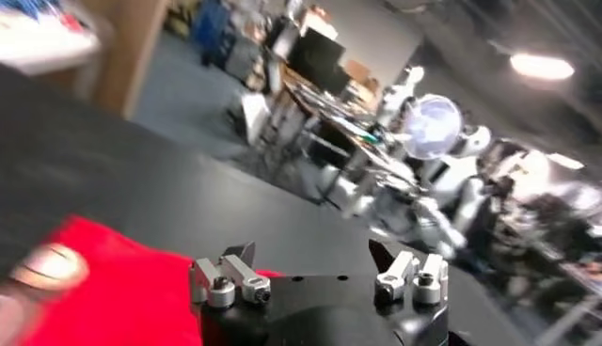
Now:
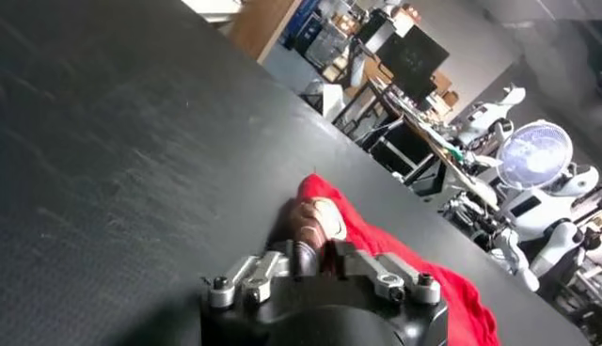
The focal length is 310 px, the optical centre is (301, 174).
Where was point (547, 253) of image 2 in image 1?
[464, 209]
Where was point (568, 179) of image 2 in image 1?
[466, 140]
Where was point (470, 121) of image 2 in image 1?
[383, 104]
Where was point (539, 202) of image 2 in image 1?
[448, 166]
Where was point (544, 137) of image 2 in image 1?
[434, 109]
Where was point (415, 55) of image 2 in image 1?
[315, 54]
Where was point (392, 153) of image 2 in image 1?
[326, 148]
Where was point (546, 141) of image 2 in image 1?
[437, 112]
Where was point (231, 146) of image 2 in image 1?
out of view
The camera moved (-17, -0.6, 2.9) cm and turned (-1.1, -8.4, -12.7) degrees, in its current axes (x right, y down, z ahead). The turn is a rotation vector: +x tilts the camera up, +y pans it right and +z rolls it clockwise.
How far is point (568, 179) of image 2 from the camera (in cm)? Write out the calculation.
In image 1: (466, 140)
Lens distortion: small
Without the rotation = (466, 140) rotated by (1.1, 8.4, 12.7) degrees = (534, 177)
Parallax in x = 534 - 568 = -34 px
Pixels from centre = 534 - 301 = 233 px
Depth = (focal length × move right - pixels from centre × move ahead) / parallax = (310 × (-17) - 233 × 2.9) / (-34) = (-5270 - 675.7) / (-34) = -5945.7 / (-34) = 174.9 cm
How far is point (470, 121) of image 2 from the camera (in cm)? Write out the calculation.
In image 1: (383, 104)
Lens distortion: small
Without the rotation = (383, 104) rotated by (1.1, 8.4, 12.7) degrees = (449, 120)
Parallax in x = 449 - 470 = -21 px
Pixels from centre = 449 - 301 = 148 px
Depth = (focal length × move right - pixels from centre × move ahead) / parallax = (310 × (-17) - 148 × 2.9) / (-21) = (-5270 - 429.2) / (-21) = -5699.2 / (-21) = 271.4 cm
